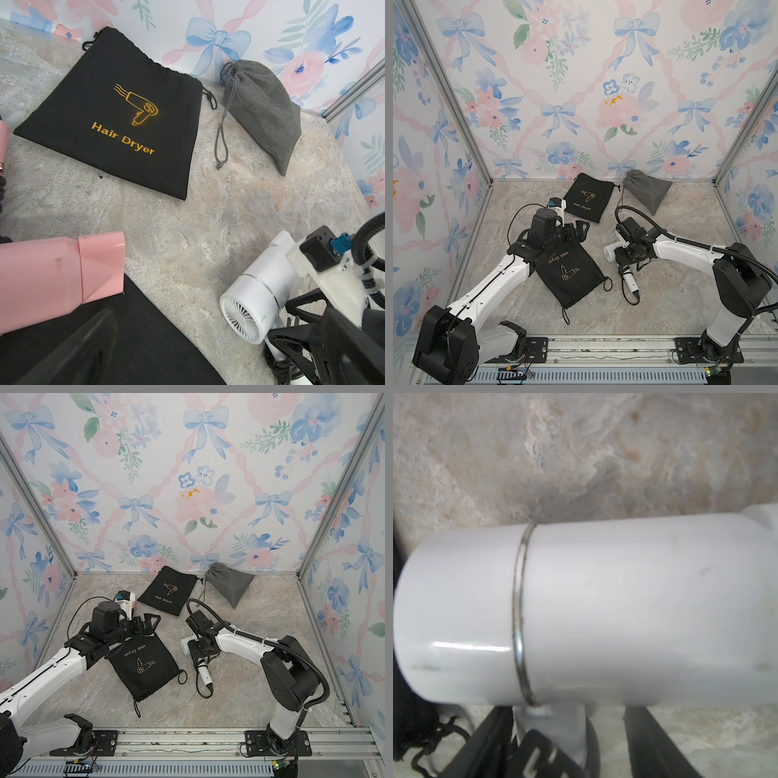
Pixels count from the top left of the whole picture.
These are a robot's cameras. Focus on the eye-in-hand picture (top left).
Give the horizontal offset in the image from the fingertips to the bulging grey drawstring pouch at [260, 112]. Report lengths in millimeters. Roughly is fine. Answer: right by 79
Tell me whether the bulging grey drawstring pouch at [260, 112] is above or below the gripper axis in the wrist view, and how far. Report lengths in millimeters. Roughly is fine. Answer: up by 34
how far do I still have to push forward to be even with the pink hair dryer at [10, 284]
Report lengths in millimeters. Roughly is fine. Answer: 52
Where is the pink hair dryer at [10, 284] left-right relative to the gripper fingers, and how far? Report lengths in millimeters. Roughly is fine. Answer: left by 154
